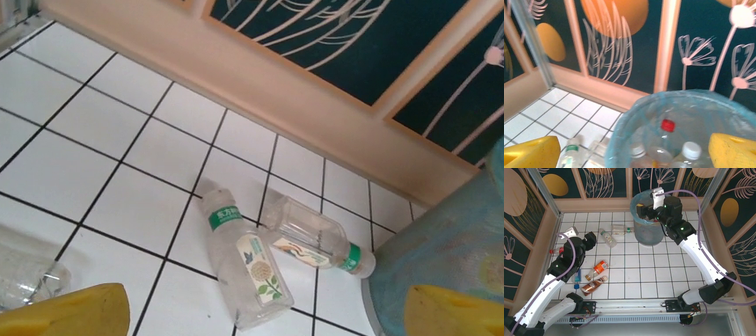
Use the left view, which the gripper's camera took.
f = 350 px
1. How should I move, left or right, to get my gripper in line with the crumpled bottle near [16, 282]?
left
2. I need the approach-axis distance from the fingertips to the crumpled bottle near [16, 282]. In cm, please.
17.1
